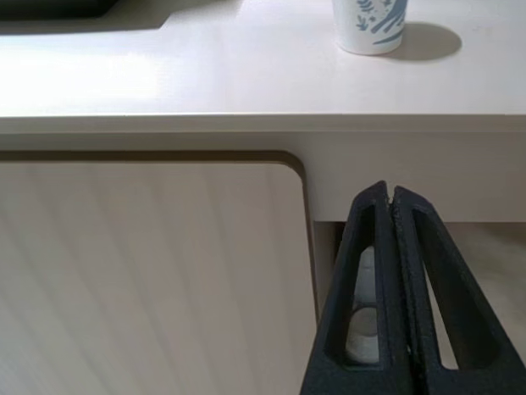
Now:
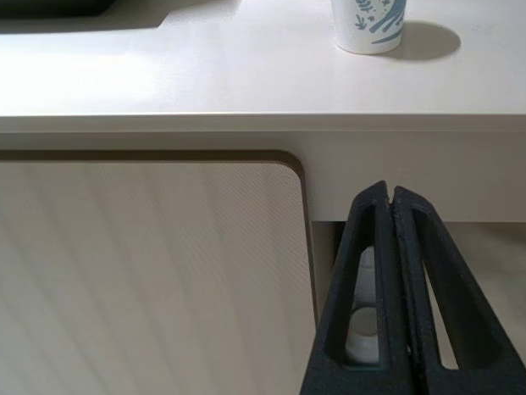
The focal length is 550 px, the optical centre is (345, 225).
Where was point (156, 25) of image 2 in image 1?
[158, 26]
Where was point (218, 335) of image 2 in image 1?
[219, 335]
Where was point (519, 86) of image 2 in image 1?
[520, 87]
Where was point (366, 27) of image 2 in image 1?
[367, 28]
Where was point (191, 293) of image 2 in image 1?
[193, 293]
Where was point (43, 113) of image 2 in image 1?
[46, 113]
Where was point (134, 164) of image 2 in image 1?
[136, 164]
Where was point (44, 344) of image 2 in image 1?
[46, 344]
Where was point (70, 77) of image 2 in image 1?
[72, 78]
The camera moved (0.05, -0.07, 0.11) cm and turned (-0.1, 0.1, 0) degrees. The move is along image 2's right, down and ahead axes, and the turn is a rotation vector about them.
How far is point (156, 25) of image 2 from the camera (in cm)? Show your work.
In image 1: (158, 26)
Lens distortion: small
With the camera's turn undone = (158, 26) rotated by (0.1, -0.1, 0) degrees = (157, 25)
Disparity in x = 157 − 156 = 1 px, too small to triangulate
Depth by eye ≈ 48.0 cm
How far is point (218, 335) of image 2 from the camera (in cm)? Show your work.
In image 1: (219, 335)
Lens distortion: small
With the camera's turn undone = (219, 335) rotated by (0.1, -0.1, 0) degrees = (218, 334)
Disparity in y = 334 − 335 = -1 px, too small to triangulate
Depth by eye ≈ 53.0 cm
